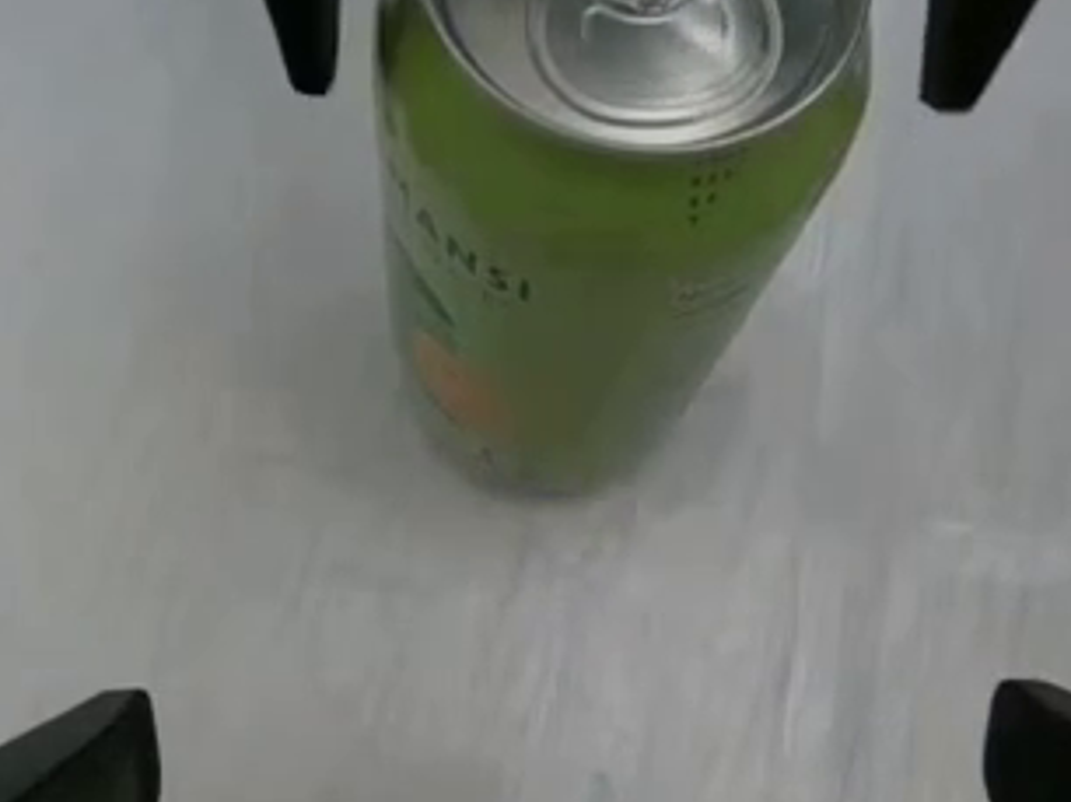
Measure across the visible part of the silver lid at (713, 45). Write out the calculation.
Real size ~ 4.8 cm
Opposite edges: (453, 45), (855, 45)
Apparent size = 855 - 453 = 402 px
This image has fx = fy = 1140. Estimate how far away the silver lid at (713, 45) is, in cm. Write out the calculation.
Depth = focal length * real size / apparent size = 1140 * 4.8 / 402 = 13.6 cm
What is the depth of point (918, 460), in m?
0.254
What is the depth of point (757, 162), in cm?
13.6
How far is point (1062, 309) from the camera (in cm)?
26.4
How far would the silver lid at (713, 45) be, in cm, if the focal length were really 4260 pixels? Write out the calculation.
Depth = focal length * real size / apparent size = 4260 * 4.8 / 402 = 50.9 cm
